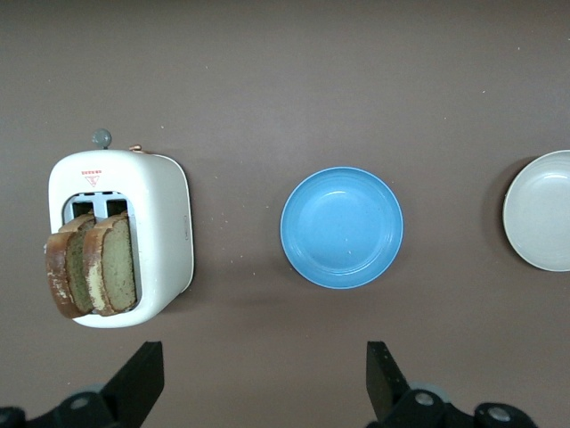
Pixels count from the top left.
To get the toaster out of the picture by the longest sideways route, do I slide it right or left?
Right
Suppose a toy car drives from the toaster straight to the photo's right side. Does it have to cross the middle of the photo?
Yes
